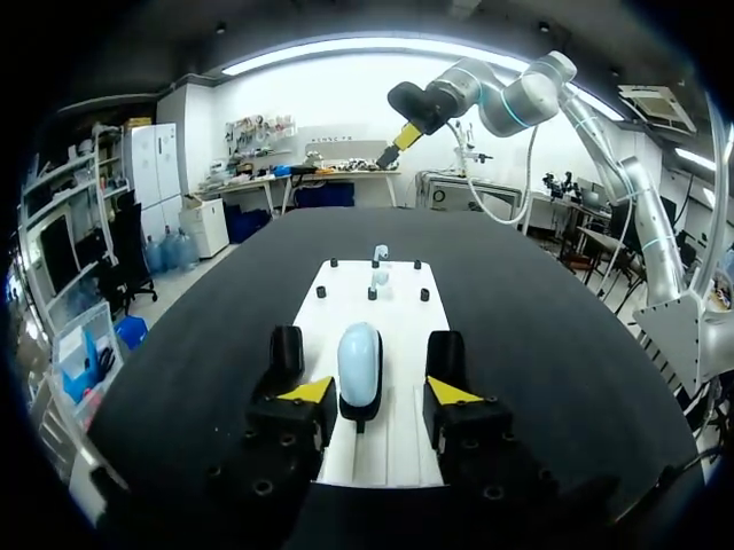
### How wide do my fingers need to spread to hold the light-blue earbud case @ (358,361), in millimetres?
Approximately 23 millimetres.

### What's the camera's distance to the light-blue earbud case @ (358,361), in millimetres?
Looks like 134 millimetres.

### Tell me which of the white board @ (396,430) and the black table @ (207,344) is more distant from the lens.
The black table is further.

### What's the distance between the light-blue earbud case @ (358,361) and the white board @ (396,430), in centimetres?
About 6.0 centimetres.

